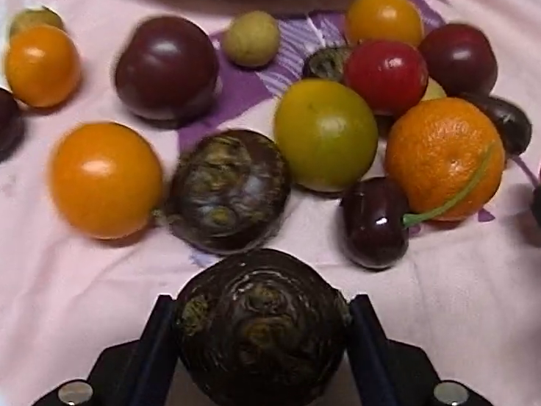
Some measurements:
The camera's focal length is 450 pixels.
**Question:** For which would a laser rangefinder at the camera measure a longer light flight time: the dark fruit @ column 261, row 324 or the small tan fruit @ column 253, row 36?
**Answer:** the small tan fruit

**Question:** Sweeping upward from the bottom border of the picture, would the small tan fruit @ column 253, row 36 be reached before the dark fruit @ column 261, row 324?
**Answer:** no

